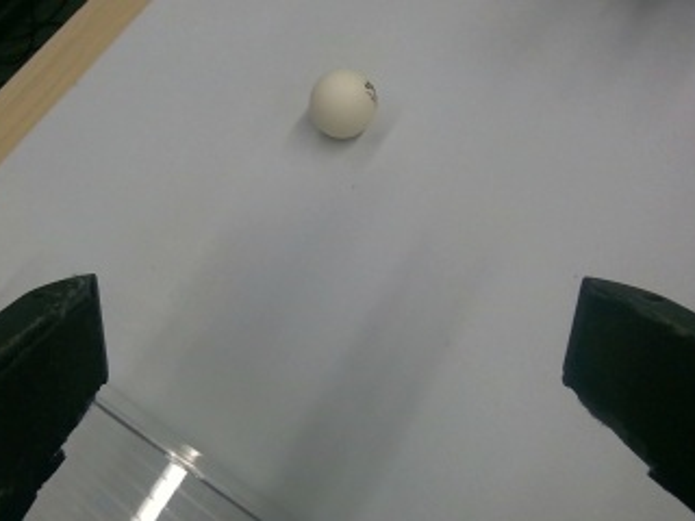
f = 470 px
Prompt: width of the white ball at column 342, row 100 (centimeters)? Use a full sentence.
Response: In reality, the white ball at column 342, row 100 is 4.0 centimeters wide.

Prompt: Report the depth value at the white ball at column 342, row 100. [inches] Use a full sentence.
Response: Measured from the camera, the white ball at column 342, row 100 is 10.7 inches away.

